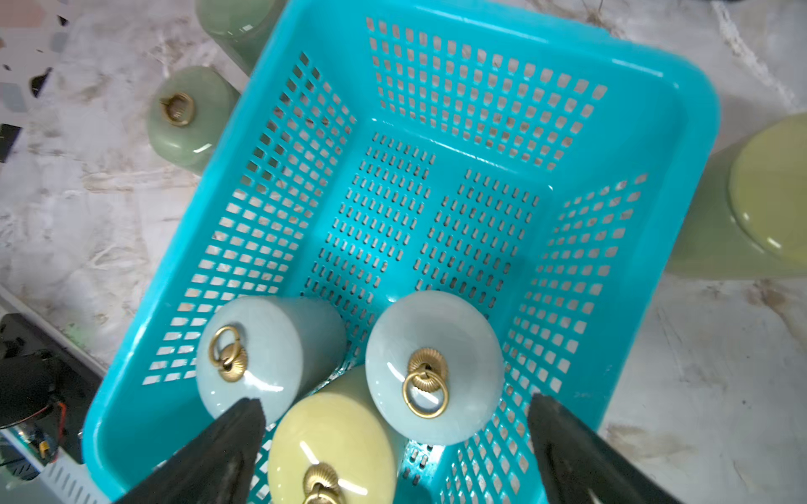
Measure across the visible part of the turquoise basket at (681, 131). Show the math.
Real size: about 26.2 cm
Opposite edges: (194, 196), (621, 370)
Size in pixels = sqrt((621 - 194)^2 + (370 - 196)^2) = 461 px
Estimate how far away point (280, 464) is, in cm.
16.6
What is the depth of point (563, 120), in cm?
20.5
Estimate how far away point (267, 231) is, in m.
0.236
